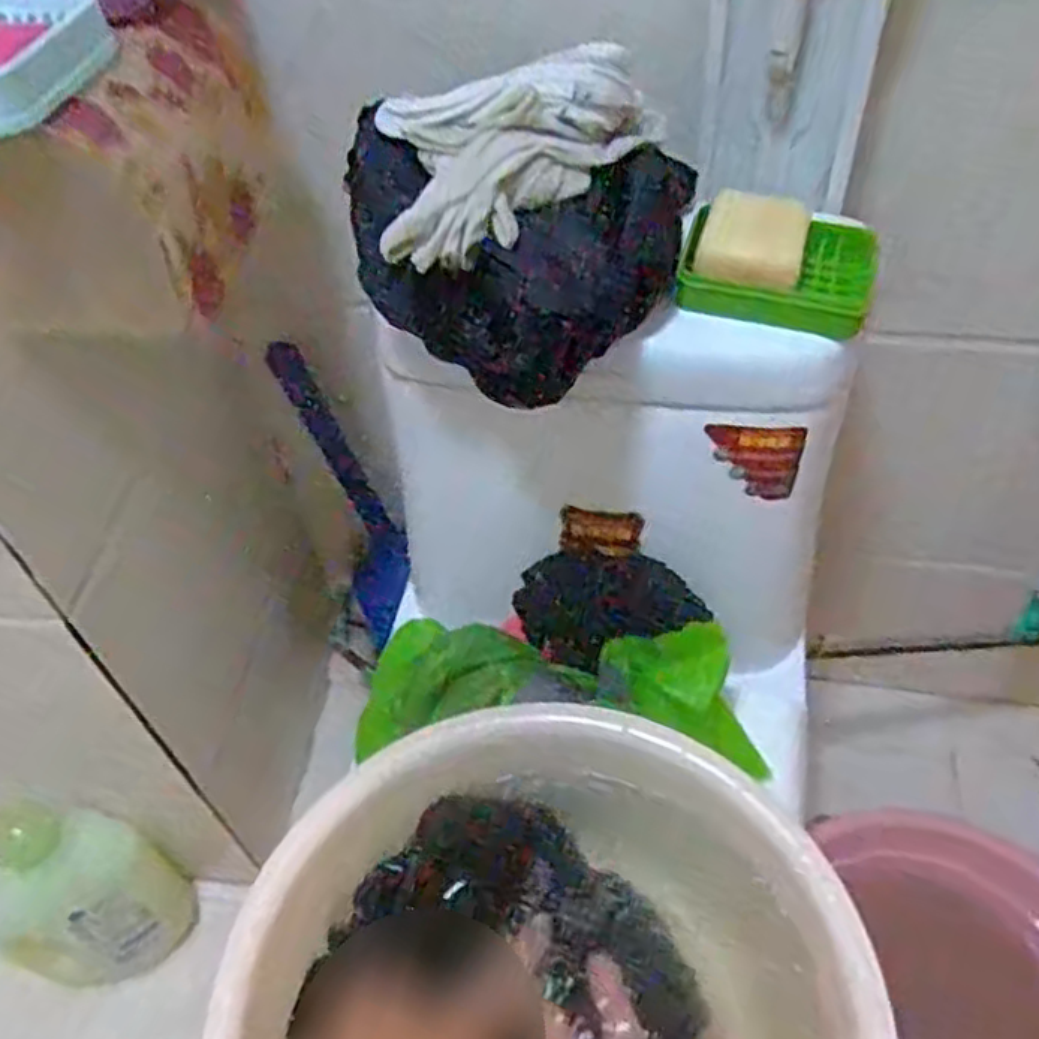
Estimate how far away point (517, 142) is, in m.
0.493
